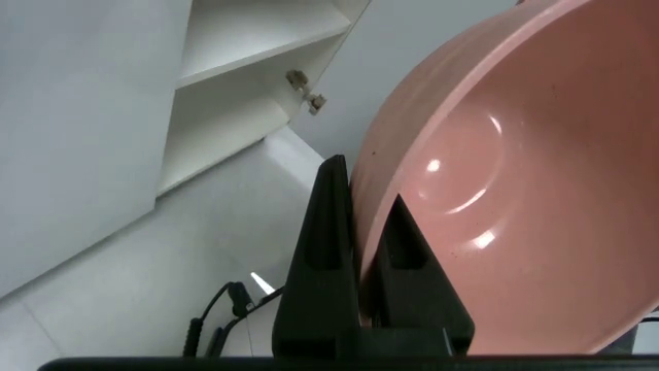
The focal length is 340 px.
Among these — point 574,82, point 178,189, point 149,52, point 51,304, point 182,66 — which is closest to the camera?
point 574,82

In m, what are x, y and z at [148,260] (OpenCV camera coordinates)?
(-0.341, 0.131, 0.629)

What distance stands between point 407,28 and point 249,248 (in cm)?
53.2

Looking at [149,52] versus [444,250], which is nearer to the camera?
[444,250]

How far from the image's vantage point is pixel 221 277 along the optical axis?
26.90 inches

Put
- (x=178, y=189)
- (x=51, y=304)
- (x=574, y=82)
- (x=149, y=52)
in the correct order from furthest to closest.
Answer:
(x=178, y=189), (x=51, y=304), (x=149, y=52), (x=574, y=82)

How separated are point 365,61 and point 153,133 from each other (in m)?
0.40

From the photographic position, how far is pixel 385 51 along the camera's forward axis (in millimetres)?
589

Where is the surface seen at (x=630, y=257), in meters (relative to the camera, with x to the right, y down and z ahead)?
(0.135, 0.030, 0.150)

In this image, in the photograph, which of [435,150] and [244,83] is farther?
[244,83]

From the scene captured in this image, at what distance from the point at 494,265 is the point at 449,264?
0.02 metres

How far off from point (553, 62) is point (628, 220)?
0.08 m

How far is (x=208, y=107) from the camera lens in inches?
27.54

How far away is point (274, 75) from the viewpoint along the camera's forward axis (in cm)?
74.3

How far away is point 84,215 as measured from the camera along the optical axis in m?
0.40

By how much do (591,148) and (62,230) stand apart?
1.645 ft

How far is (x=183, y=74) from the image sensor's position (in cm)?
37.2

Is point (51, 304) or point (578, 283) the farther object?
point (51, 304)

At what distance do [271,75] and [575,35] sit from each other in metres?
0.70

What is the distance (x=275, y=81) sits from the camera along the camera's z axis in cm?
75.1

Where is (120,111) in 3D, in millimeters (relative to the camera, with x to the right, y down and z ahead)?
(-188, -71, 301)

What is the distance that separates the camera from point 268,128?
75.9 centimetres

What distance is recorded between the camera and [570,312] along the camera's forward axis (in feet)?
0.52
